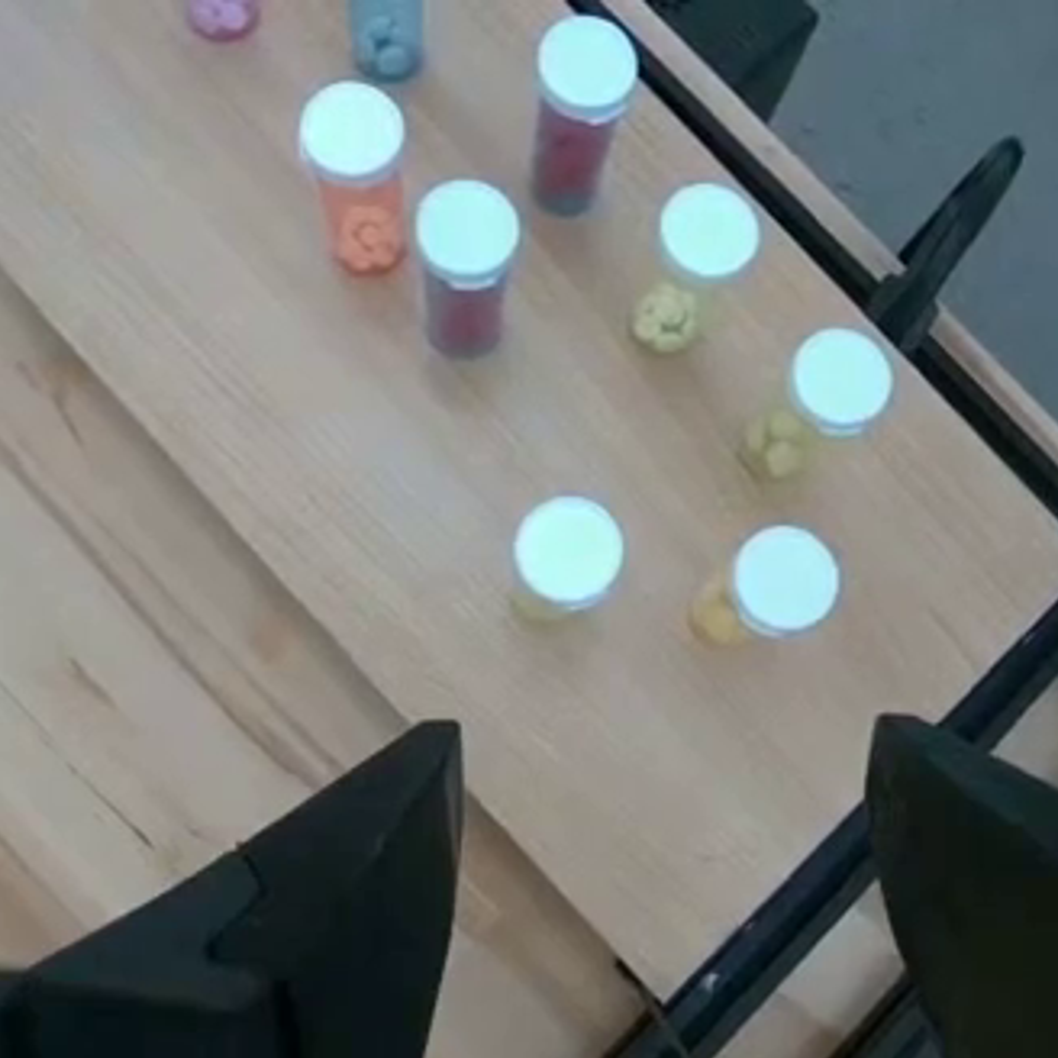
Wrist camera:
The real width of the white cap at (785, 575) is roughly 1.0 in.
